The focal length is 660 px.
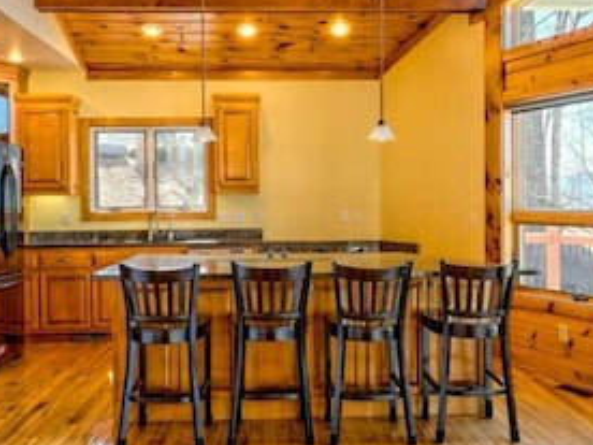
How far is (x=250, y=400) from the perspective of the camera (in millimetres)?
3708

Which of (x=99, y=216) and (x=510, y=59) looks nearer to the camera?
(x=510, y=59)

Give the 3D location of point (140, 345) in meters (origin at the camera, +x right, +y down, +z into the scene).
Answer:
(-0.85, 0.67, 3.66)

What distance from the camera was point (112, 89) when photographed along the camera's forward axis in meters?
6.93

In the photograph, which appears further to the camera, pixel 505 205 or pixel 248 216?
pixel 248 216

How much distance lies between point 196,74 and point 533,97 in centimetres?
364

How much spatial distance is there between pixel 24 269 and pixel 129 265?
9.19 ft

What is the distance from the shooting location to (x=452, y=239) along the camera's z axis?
5.67 m

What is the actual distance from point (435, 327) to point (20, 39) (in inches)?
155

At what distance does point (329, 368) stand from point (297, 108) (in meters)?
3.73

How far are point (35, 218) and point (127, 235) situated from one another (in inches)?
38.8

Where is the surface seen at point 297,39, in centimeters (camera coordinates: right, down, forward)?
(1, -181, 649)

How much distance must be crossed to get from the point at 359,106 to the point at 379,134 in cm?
291

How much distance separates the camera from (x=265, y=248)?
6812mm

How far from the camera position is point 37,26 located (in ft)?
17.2

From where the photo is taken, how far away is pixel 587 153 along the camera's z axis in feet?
14.8

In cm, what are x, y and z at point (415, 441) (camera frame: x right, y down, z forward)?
(64, 116, 352)

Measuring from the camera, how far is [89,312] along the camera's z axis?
6.14 m

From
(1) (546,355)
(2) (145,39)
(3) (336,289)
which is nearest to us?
(3) (336,289)

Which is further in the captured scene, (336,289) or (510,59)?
(510,59)

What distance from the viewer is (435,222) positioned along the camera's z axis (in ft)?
19.6

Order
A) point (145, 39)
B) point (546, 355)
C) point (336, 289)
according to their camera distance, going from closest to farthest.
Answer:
point (336, 289) → point (546, 355) → point (145, 39)

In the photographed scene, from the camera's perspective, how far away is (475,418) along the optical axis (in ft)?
12.9
